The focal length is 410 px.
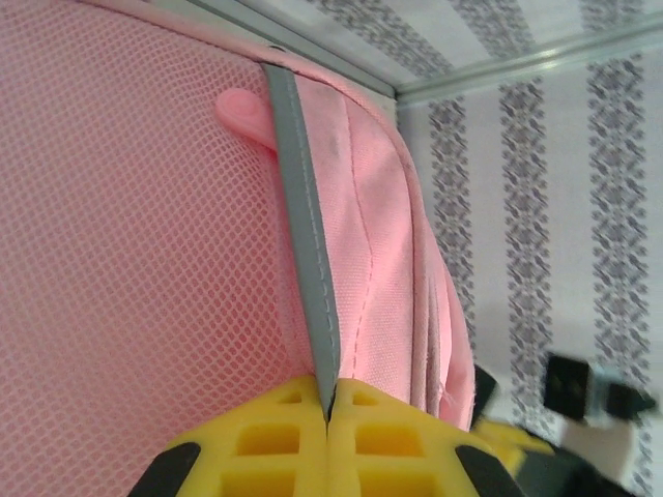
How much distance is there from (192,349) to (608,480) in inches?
10.29

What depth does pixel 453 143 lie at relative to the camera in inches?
30.95

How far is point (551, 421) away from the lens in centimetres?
72.2

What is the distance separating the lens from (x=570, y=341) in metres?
0.69

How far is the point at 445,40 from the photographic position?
0.62 meters

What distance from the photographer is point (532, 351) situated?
0.73 meters

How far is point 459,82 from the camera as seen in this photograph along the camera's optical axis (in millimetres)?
756

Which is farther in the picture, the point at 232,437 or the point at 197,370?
the point at 197,370

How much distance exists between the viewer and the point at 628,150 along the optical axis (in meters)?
0.63

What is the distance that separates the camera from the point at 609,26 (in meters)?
0.61

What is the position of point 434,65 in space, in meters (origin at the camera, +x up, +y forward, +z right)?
(0.330, 0.718, 0.195)

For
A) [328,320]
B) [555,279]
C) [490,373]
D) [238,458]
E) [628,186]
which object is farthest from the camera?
[490,373]

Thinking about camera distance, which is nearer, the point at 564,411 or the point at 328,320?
the point at 328,320

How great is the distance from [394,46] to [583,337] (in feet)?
1.88

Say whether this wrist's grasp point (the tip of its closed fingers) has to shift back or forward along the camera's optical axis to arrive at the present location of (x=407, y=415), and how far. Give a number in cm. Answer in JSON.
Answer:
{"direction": "back", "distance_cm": 2.0}

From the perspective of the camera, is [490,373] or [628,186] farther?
[490,373]

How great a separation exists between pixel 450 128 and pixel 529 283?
32.5cm

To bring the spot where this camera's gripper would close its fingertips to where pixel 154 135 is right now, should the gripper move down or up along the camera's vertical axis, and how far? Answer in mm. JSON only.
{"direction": "up", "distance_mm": 68}

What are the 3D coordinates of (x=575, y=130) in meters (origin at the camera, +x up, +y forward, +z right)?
(0.200, 0.666, 0.414)

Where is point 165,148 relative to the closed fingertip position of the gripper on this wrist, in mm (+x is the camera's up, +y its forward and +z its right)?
(64, 23, -47)

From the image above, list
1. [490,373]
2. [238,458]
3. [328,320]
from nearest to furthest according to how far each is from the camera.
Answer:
[238,458] < [328,320] < [490,373]

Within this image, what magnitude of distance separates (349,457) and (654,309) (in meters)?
0.76

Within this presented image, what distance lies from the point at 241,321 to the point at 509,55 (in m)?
0.75

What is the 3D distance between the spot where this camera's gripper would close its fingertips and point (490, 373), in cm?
78.0

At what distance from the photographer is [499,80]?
28.50 inches

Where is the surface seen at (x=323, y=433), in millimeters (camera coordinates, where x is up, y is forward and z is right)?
(-30, 67, 0)
